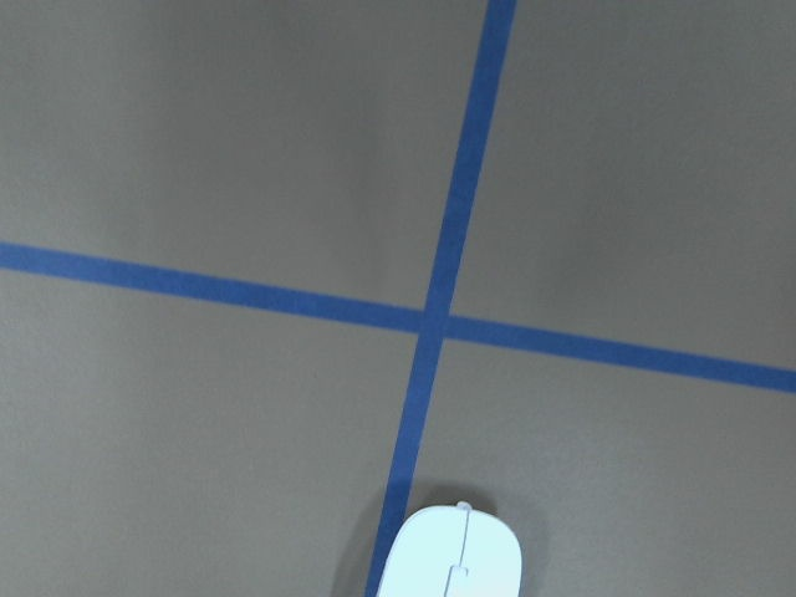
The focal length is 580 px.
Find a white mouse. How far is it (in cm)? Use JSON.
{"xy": [452, 550], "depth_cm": 23.1}
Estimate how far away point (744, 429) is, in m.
0.247
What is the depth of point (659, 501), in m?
0.253
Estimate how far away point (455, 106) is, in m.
0.207
